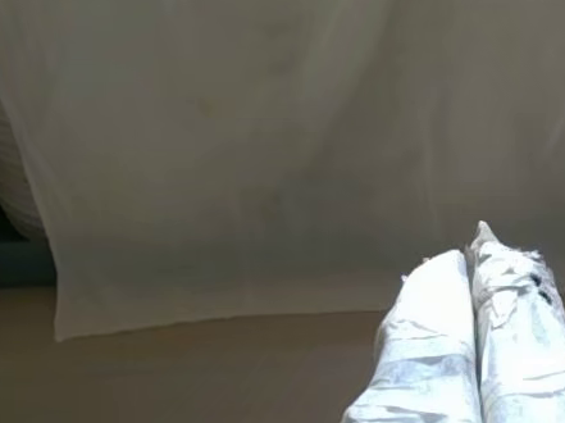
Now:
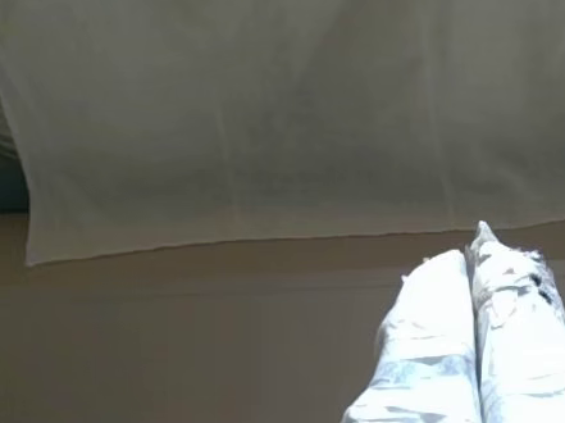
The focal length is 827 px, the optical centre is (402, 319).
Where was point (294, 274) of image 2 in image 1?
[303, 349]
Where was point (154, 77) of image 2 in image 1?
[173, 167]
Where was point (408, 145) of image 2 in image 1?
[409, 226]
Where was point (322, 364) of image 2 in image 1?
out of view
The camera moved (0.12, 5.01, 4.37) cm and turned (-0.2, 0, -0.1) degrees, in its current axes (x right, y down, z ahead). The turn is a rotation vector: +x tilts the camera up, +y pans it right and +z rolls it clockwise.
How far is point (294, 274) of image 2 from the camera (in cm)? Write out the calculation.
Match in image 1: (303, 349)
Lens distortion: small
Without the rotation = (303, 349) rotated by (0.2, 0, 0.1) degrees = (303, 346)
Shift in y = 346 - 274 = 72 px
Pixels from centre = 346 - 319 = 27 px
Depth = (focal length * move down - pixels from centre * move ahead) / shift = (827 * 5.01 - 27 * 4.37) / 72 = (4143.27 - 117.99) / 72 = 4025.28 / 72 = 55.9 cm
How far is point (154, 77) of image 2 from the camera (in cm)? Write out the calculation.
Match in image 1: (173, 167)
Lens distortion: small
Without the rotation = (173, 167) rotated by (0.2, 0, 0.1) degrees = (173, 164)
Shift in y = 164 - 77 = 87 px
Pixels from centre = 164 - 319 = -155 px
Depth = (focal length * move down - pixels from centre * move ahead) / shift = (827 * 5.01 - (-155) * 4.37) / 87 = (4143.27 - (-677.35)) / 87 = 4820.62 / 87 = 55.4 cm
